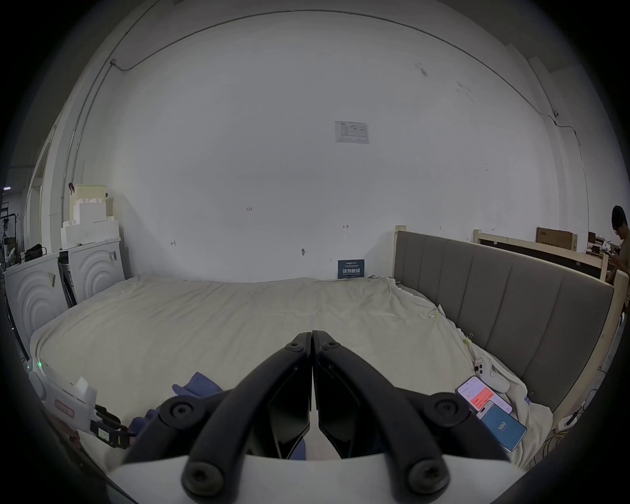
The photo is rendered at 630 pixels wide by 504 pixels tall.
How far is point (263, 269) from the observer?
3.904 ft

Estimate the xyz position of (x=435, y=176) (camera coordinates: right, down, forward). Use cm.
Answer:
(88.1, -56.0, 111.4)

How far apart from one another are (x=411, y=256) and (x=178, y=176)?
161.8 cm

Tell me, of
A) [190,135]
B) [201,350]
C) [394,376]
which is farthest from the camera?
[190,135]

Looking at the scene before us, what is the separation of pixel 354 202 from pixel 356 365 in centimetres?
115.6

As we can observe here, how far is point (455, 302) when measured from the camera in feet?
1.72

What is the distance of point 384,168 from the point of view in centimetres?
110.4

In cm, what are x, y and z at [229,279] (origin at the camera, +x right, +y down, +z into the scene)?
(-59.6, 18.6, 119.1)

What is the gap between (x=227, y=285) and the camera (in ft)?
3.47

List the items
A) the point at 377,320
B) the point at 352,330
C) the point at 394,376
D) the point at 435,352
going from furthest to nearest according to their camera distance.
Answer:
1. the point at 377,320
2. the point at 352,330
3. the point at 435,352
4. the point at 394,376

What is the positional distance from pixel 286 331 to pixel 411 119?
1554 mm

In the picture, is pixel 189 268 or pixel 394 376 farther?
pixel 189 268

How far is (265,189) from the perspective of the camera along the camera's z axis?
1.11 m

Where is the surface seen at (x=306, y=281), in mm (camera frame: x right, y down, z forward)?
(-54, 176, 1128)

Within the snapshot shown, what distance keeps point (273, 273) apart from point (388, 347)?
2.894ft

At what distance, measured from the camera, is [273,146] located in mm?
1055

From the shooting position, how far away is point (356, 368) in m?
0.07

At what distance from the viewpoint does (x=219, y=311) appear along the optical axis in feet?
2.36

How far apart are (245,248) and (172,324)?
2.259ft

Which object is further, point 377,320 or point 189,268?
point 189,268

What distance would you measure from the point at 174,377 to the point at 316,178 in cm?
118.1

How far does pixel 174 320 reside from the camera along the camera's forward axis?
0.59m
